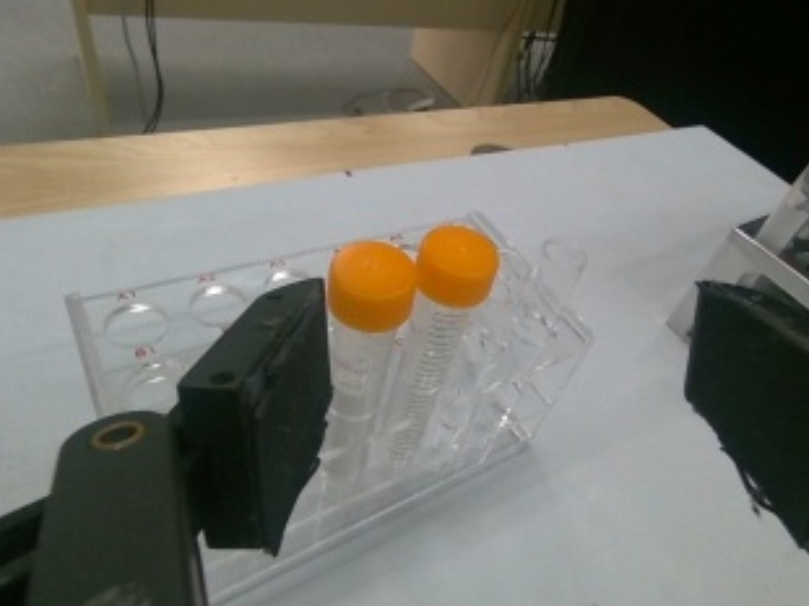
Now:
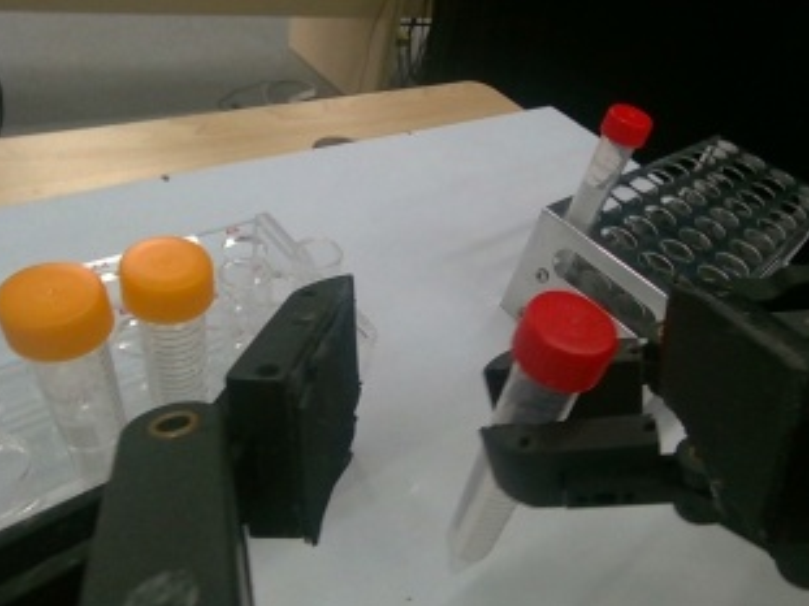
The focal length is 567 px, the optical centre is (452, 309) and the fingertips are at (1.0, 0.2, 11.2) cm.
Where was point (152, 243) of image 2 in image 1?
[442, 229]
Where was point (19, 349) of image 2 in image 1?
[345, 316]
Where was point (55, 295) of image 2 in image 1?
[383, 269]
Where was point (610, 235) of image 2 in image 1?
[804, 261]
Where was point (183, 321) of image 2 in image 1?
[464, 306]
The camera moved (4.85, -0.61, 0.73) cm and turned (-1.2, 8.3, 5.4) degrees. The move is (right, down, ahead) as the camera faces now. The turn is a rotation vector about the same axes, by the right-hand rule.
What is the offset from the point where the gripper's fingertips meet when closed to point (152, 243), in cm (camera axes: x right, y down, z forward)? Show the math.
Same point in image 1: (442, 229)
Lens distortion: small
Corrected for the turn = (442, 229) rotated by (1.2, -8.3, -5.4) degrees = (351, 221)
Parallax in x = 351 - 152 = 199 px
Pixels from centre = 351 - 452 = -101 px
Depth = (focal length * move right - pixels from centre * move ahead) / parallax = (567 * 4.85 - (-101) * 0.73) / 199 = (2749.95 - (-73.73)) / 199 = 2823.68 / 199 = 14.2 cm
Right of the camera = (x - centre x) * depth / focal length = (152 - 452) * 14.2 / 567 = -7.5 cm
Down from the camera = (y - centre y) * depth / focal length = (243 - 309) * 14.2 / 567 = -1.7 cm
Offset = (right, down, depth) - fingertips = (-7.5, -1.7, 14.2) - (1.0, 0.2, 11.2) = (-8.5, -1.9, 3.0) cm
Is that point where the fingertips would close? no
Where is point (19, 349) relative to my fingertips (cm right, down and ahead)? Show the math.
Same point in image 1: (345, 316)
Lens distortion: small
Corrected for the turn = (345, 316) rotated by (1.2, -8.3, -5.4) degrees = (258, 319)
Parallax in x = 258 - 19 = 239 px
Pixels from centre = 258 - 452 = -194 px
Depth = (focal length * move right - pixels from centre * move ahead) / parallax = (567 * 4.85 - (-194) * 0.73) / 239 = (2749.95 - (-141.62)) / 239 = 2891.57 / 239 = 12.1 cm
Right of the camera = (x - centre x) * depth / focal length = (19 - 452) * 12.1 / 567 = -9.2 cm
Down from the camera = (y - centre y) * depth / focal length = (349 - 309) * 12.1 / 567 = 0.9 cm
Offset = (right, down, depth) - fingertips = (-9.2, 0.9, 12.1) - (1.0, 0.2, 11.2) = (-10.2, 0.7, 0.9) cm
Is that point where the fingertips would close? no
